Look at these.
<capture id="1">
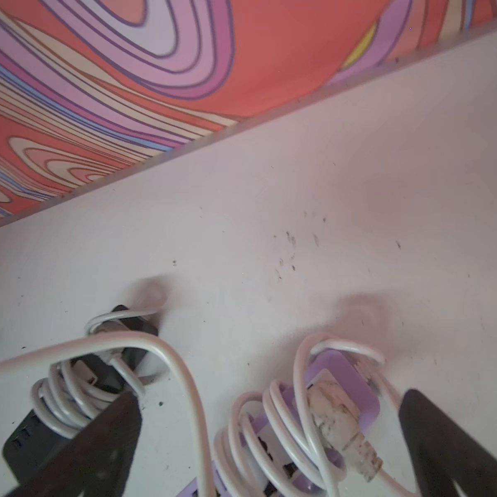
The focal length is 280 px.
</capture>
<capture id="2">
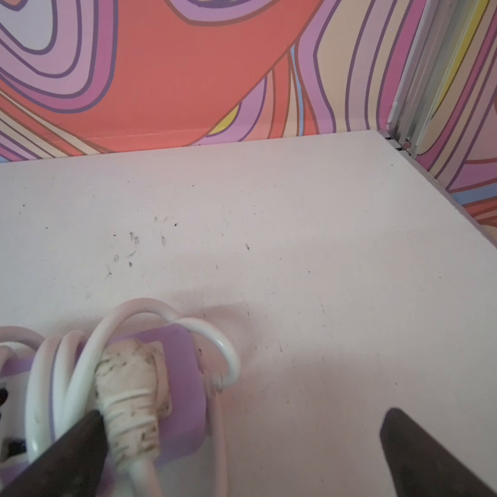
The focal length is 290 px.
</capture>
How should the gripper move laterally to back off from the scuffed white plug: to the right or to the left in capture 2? Right
